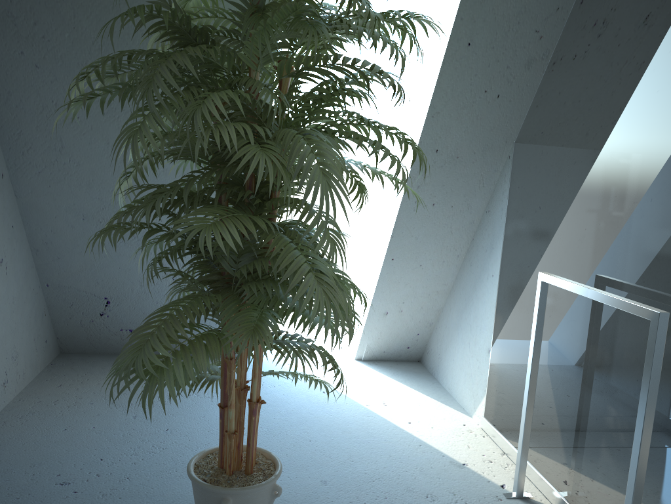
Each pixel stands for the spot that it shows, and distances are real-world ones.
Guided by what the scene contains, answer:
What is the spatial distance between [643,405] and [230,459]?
3.78ft

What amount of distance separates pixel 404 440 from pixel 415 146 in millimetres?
1539

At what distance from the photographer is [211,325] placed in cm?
338

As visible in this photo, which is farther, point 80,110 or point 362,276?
point 362,276

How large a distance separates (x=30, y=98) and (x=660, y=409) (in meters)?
2.48

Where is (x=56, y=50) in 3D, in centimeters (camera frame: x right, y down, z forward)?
(-105, -76, 219)

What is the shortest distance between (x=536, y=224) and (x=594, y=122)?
50 cm

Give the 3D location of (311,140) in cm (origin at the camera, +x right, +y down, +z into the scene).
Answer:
(-5, -25, 130)

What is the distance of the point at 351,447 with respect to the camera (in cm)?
251

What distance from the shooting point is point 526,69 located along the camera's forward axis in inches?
94.4

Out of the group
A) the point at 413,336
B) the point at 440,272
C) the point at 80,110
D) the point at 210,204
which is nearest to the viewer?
the point at 210,204

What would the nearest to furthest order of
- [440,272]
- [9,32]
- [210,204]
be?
[210,204], [9,32], [440,272]

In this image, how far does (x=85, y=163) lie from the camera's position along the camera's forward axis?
254 centimetres

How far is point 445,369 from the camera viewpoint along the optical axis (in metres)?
3.34

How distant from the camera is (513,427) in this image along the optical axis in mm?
2505

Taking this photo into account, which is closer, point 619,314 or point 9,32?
point 619,314

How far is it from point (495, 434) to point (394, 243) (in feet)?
3.43

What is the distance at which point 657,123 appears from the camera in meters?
1.73

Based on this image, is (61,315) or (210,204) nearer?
(210,204)

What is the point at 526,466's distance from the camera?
7.15ft

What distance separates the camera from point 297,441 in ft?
8.30

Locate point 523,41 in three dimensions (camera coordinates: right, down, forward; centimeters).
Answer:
(75, -83, 231)

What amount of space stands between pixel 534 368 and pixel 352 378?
4.73 feet
